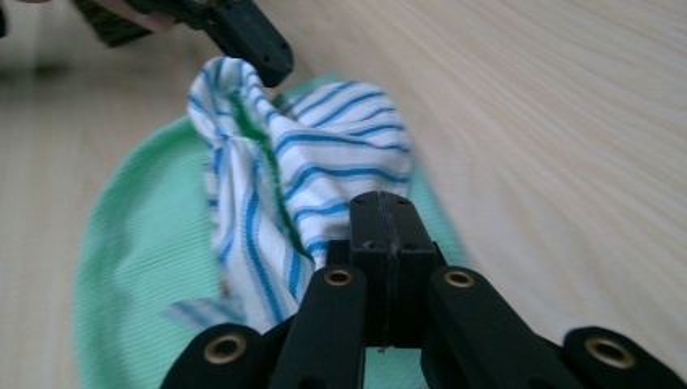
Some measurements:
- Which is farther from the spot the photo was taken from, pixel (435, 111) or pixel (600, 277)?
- pixel (435, 111)
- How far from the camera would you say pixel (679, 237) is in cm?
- approx. 14.3 centimeters
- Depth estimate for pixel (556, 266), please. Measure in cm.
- approx. 14.2 centimeters
